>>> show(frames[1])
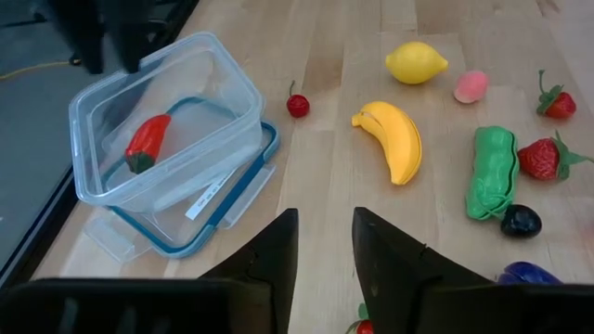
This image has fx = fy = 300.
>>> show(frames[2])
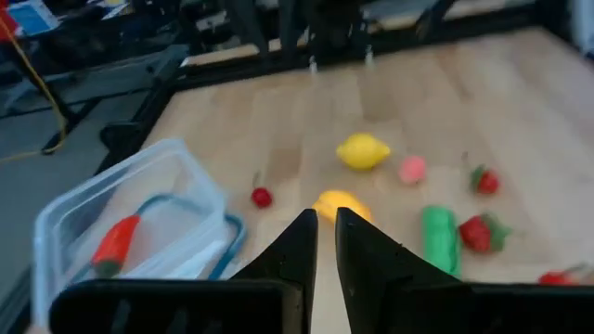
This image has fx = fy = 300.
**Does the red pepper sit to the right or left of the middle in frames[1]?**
Left

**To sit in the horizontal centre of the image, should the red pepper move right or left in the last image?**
Right

